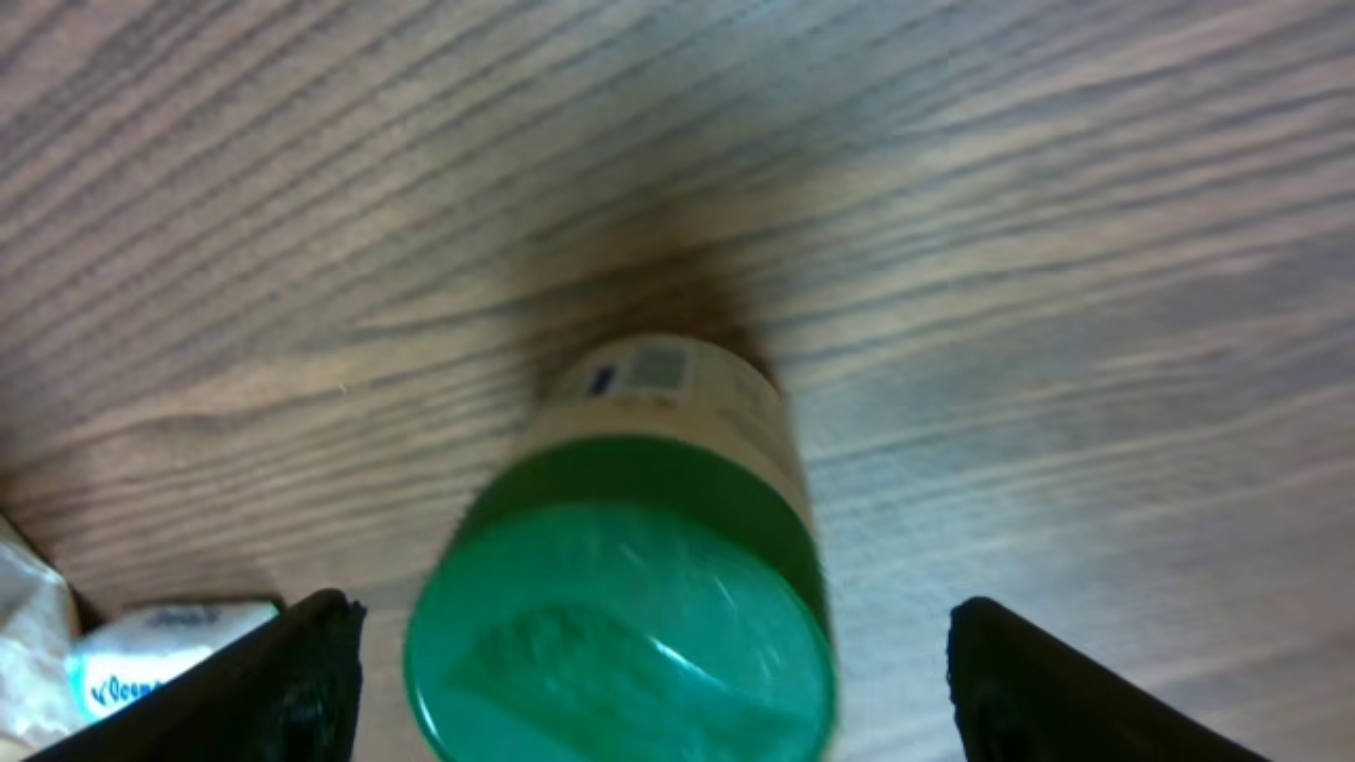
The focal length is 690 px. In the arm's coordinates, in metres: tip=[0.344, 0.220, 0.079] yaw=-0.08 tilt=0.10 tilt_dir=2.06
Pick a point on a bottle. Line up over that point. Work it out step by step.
Bottle: at (619, 636)
Spot straight below the gripper: (670, 630)
Gap right in the picture: about -0.007 m
Gap up in the picture: about 0.002 m
Picture right, in the arm's axes = (cos(yaw), sin(yaw)) = (cos(-0.08), sin(-0.08)) = (0.997, -0.080)
Picture up, in the arm's axes = (-sin(yaw), cos(yaw)) = (0.080, 0.997)
Move = gap right * picture right + gap up * picture up = -0.007 * (0.997, -0.080) + 0.002 * (0.080, 0.997) = (-0.007, 0.003) m
Goal = tip + move = (0.344, 0.220) + (-0.007, 0.003) = (0.337, 0.223) m
Length of the move = sqrt((-0.007)^2 + 0.003^2) = 0.008 m
Lined up before the move (within 0.02 m)? 0.008 < 0.02, so yes
